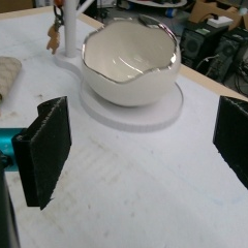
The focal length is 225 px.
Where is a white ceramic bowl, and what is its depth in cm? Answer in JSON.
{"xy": [130, 59], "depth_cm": 35.3}
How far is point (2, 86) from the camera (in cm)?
30.3
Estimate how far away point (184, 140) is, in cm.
31.1
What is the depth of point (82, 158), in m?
0.262
